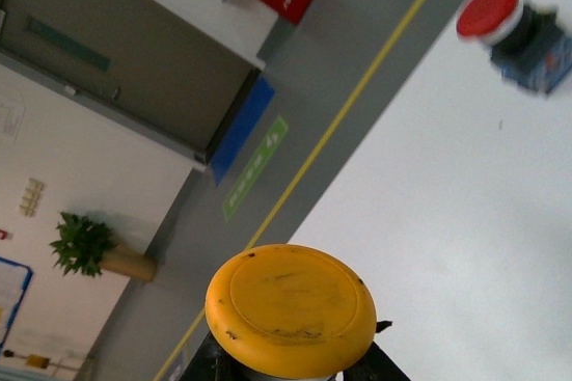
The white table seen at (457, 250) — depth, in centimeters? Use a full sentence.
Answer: From where the picture was taken, the white table seen at (457, 250) is about 29.6 cm away.
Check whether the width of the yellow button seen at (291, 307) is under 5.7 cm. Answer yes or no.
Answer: Yes.
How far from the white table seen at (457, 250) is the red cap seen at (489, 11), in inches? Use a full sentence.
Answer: The segment joining the red cap seen at (489, 11) and the white table seen at (457, 250) has a length of 6.0 in.
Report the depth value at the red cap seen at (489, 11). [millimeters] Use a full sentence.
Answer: From the lens, the red cap seen at (489, 11) is about 245 mm away.
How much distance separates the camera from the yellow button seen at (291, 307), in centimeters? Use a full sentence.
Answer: Measured from the camera, the yellow button seen at (291, 307) is 8.3 cm away.
